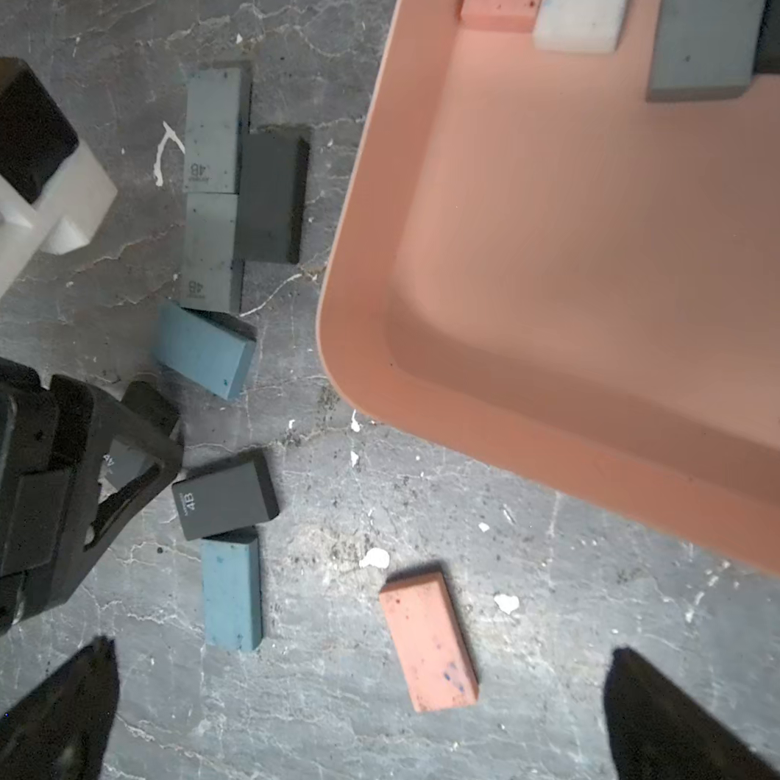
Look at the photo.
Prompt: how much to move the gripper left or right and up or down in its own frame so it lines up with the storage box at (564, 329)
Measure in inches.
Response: Right 2.6in and up 1.1in.

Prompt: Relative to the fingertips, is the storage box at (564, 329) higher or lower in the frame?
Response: Higher.

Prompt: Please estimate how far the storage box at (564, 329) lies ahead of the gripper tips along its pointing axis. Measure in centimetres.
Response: Around 9.9cm.

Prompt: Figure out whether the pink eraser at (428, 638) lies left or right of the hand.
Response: Right.

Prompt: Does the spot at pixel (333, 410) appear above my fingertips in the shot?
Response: Yes.

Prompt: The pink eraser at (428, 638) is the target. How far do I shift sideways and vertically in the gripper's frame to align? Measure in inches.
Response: Right 0.9in and down 2.9in.

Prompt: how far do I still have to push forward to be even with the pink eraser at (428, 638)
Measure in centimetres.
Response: Around 6.5cm.

